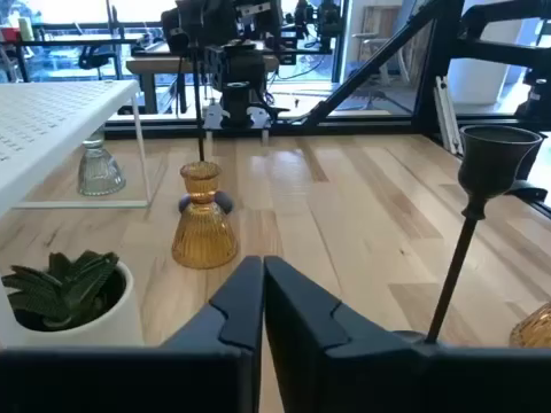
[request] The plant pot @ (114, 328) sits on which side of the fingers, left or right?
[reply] With respect to the fingers, the plant pot @ (114, 328) is located on the left.
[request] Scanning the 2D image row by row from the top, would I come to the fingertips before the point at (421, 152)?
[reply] No.
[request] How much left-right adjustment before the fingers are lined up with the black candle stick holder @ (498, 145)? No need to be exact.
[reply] I need to move sideways to line up with the black candle stick holder @ (498, 145), and the move is 12 centimetres to the right.
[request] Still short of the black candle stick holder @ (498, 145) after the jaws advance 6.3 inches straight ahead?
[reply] no
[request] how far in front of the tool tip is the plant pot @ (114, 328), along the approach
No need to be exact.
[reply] To be level with the plant pot @ (114, 328), the gripper must still advance 9 centimetres.
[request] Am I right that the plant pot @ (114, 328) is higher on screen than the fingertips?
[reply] No.
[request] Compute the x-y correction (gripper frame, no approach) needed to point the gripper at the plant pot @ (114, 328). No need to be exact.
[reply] In the gripper's own frame, pointing the fingers straight at the plant pot @ (114, 328) calls for a shift of 8 centimetres to the left and 9 centimetres down.
